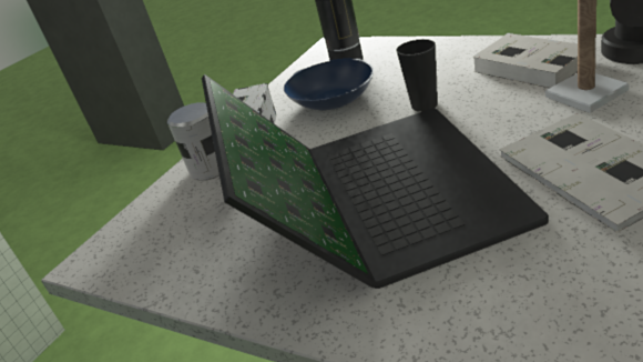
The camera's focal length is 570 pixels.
Comparing how far the book located at (x=528, y=60) and the laptop located at (x=368, y=190) are from the camera, the nearer is the laptop.
The distance from the camera to the cup located at (x=419, y=72) is ninety-four centimetres.
In this image, the depth of the bowl located at (x=329, y=83) is roughly one hundred fourteen centimetres.
From the viewpoint of this photo, the spot at pixel (x=291, y=150) is eighty-five centimetres away.
Looking through the camera, the spot at pixel (x=416, y=87) is about ninety-six centimetres away.
The estimated depth of the spot at pixel (x=596, y=79) from the camera is ninety-one centimetres.
The additional distance from the camera to the spot at pixel (x=61, y=244), beyond the spot at pixel (x=549, y=81), is one hundred fifty-eight centimetres.
